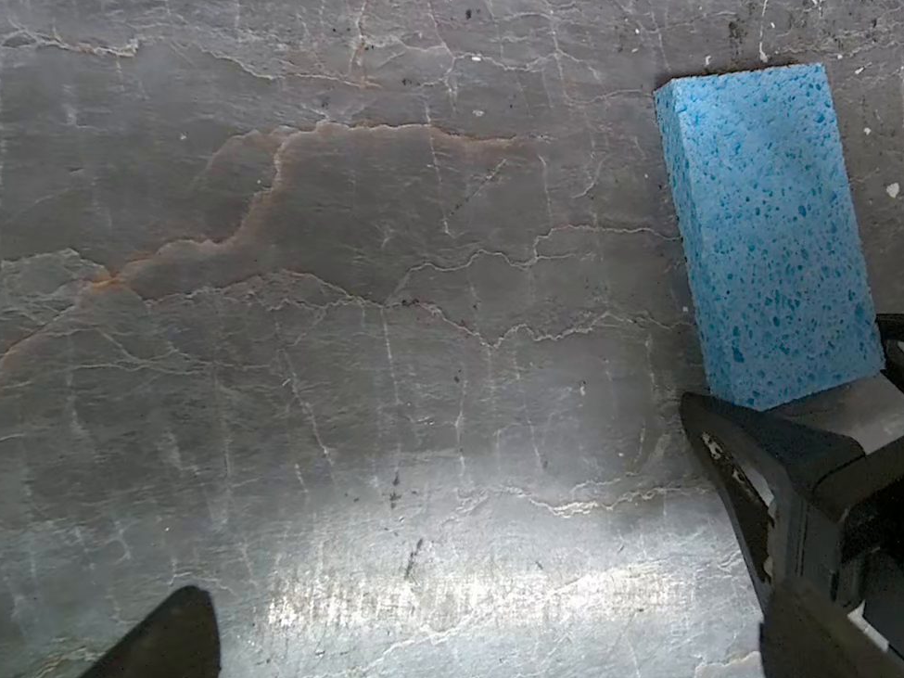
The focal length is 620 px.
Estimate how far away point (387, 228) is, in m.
0.208
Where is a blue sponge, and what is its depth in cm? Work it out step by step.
Location: (750, 130)
Edges: (739, 74), (800, 396)
Span in pixels = √((800 − 739)² + (396 − 74)²) = 328 px
Physical span ≈ 11.7 cm
Distance from the camera = focal length × physical span / span in pixels = 620 × 11.7 / 328 = 22.1 cm
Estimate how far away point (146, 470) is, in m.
0.181
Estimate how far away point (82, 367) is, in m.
0.179
